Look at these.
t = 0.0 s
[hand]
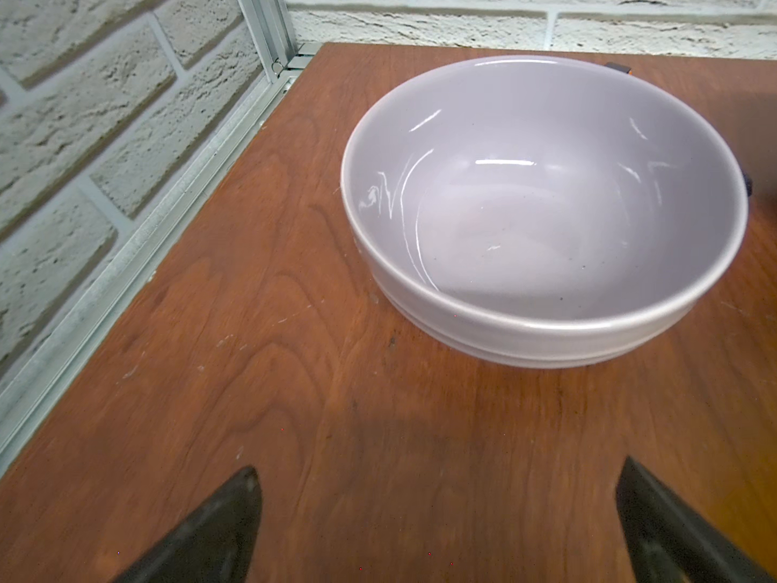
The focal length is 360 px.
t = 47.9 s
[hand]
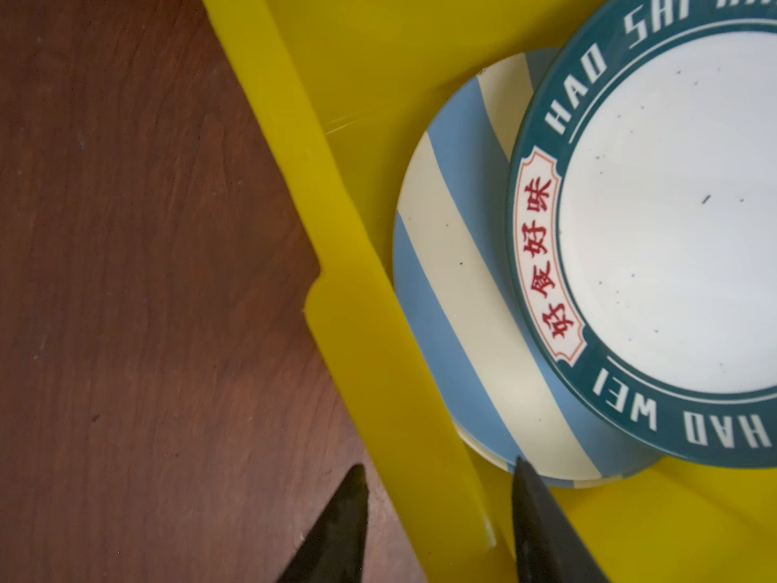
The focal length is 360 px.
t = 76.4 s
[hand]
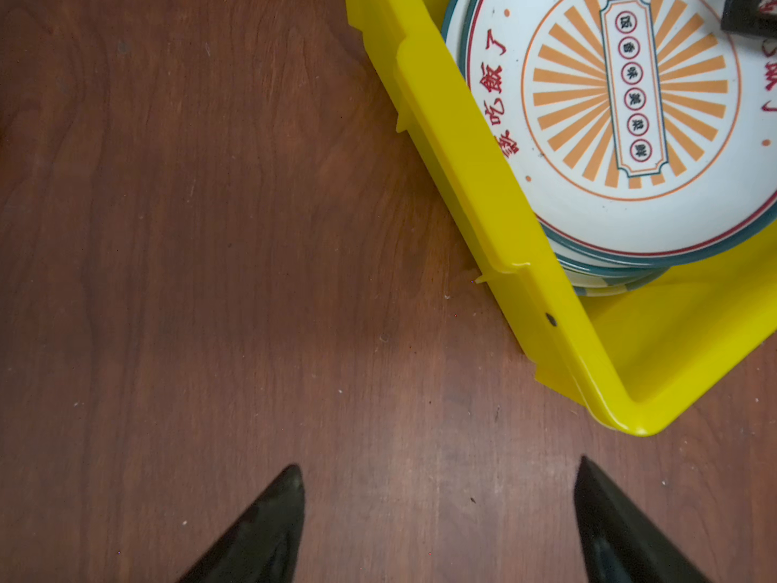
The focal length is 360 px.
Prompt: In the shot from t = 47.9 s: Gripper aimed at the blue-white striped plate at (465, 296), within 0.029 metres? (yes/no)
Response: Yes

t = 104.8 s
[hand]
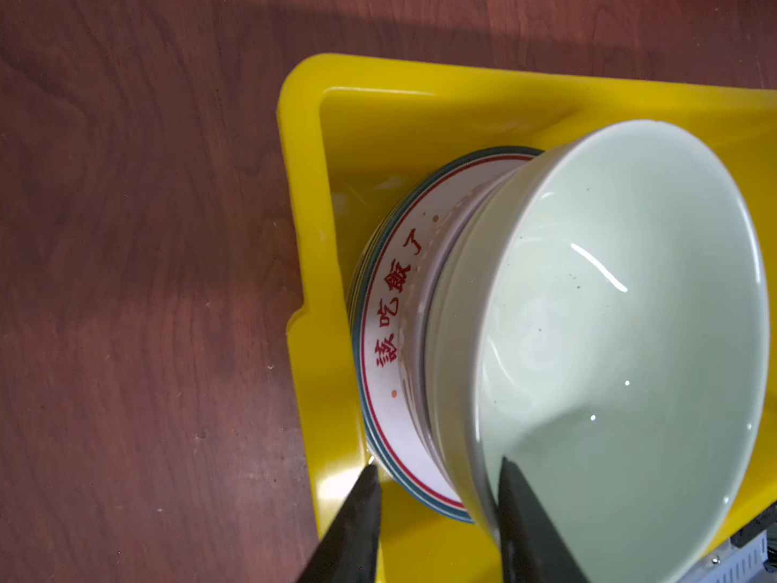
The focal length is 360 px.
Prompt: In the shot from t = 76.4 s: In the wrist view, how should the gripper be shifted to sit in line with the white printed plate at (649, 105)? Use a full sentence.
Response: The horizontal and vertical correction to target the white printed plate at (649, 105) is 0.121 metres right and 0.076 metres up.

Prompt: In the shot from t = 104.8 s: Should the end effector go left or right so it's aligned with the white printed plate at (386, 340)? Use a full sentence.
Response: In the photo, the white printed plate at (386, 340) is found to the left of the gripper.

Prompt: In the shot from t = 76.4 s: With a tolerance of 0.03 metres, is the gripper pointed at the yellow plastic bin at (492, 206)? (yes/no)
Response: No

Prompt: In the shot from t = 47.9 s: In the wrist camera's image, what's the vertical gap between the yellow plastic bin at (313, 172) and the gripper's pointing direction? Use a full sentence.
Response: In the gripper's frame, the yellow plastic bin at (313, 172) sits relative to its pointing line, up or down, at 0.070 metres up.

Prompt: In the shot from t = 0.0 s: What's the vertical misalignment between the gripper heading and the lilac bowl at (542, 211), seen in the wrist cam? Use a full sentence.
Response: Relative to where the jaws point in the wrist view, the lilac bowl at (542, 211) is 0.025 metres up.

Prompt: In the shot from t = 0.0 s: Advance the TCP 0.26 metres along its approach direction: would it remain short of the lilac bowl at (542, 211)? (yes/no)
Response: No

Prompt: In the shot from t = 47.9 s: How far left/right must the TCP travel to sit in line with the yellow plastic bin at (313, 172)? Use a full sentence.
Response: I need to move sideways to line up with the yellow plastic bin at (313, 172), and the move is 0.028 metres left.

